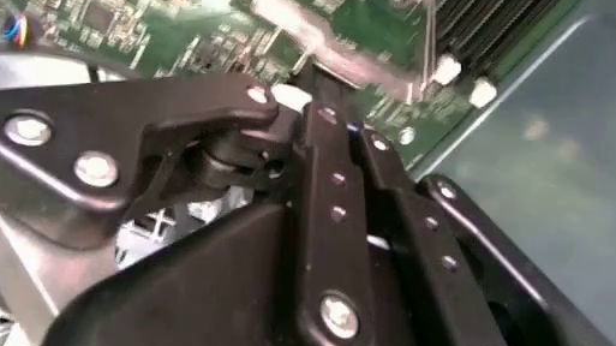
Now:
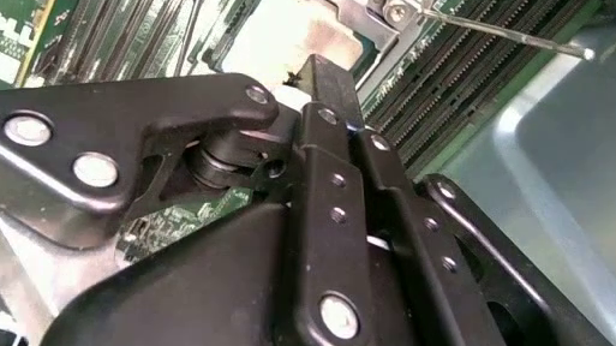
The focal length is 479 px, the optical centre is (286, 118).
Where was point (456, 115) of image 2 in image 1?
out of view
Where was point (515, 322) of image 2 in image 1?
on the gripper
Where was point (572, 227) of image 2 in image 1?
out of view
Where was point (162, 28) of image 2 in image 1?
out of view
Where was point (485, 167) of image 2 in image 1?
out of view
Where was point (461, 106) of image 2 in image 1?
out of view
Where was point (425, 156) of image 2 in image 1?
out of view
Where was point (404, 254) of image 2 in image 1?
on the gripper
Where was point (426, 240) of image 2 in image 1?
on the gripper
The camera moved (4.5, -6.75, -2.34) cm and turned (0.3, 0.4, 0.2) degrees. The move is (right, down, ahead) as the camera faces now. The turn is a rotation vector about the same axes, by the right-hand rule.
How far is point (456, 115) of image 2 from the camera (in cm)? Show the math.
Same point in image 1: out of view, so can't triangulate
Estimated depth ≈ 20.3 cm
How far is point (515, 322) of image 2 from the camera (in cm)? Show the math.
Same point in image 1: it moves with the camera, so can't triangulate
Estimated depth ≈ 9.7 cm
